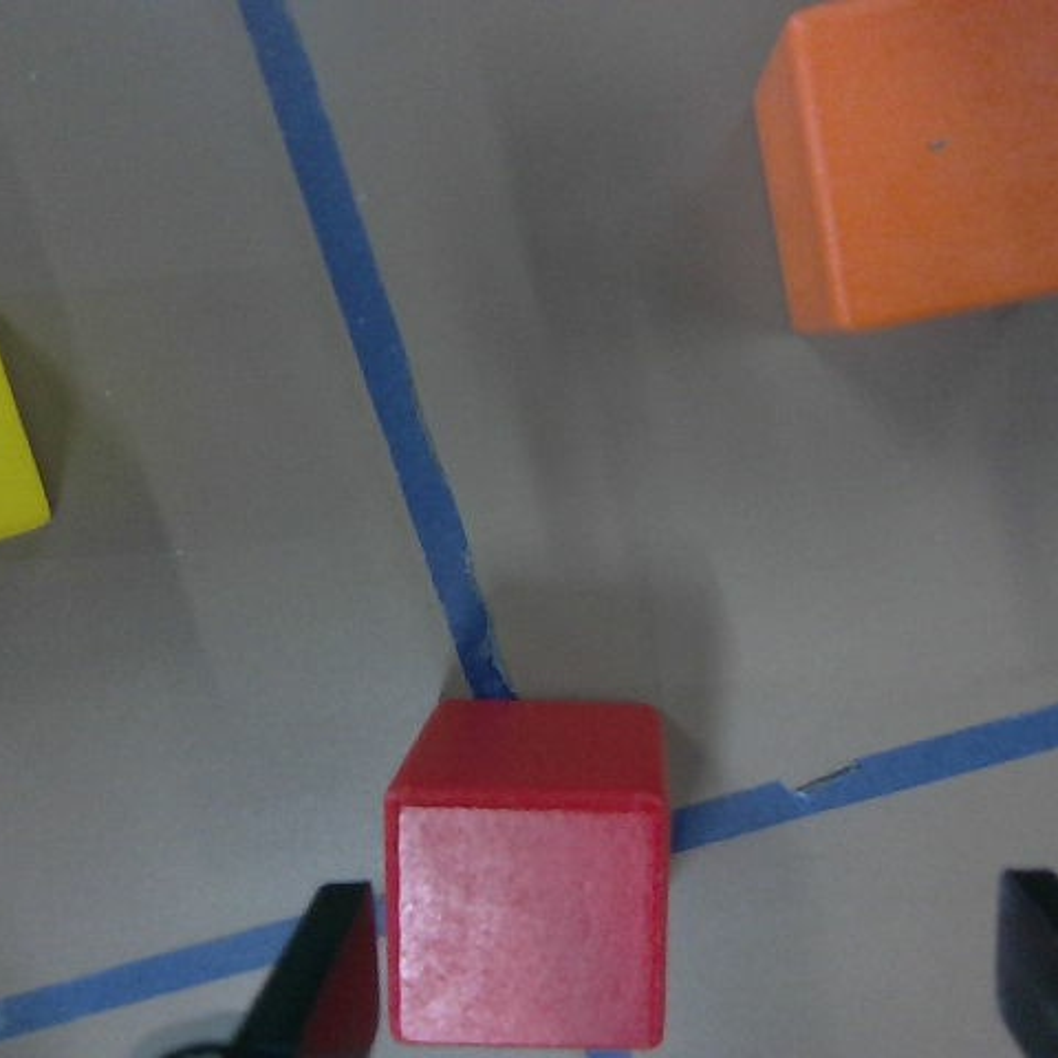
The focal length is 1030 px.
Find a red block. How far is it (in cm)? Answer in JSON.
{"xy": [527, 805], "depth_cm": 17.6}
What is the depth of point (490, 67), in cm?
20.1
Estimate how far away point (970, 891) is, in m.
0.227
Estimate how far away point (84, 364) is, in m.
0.212
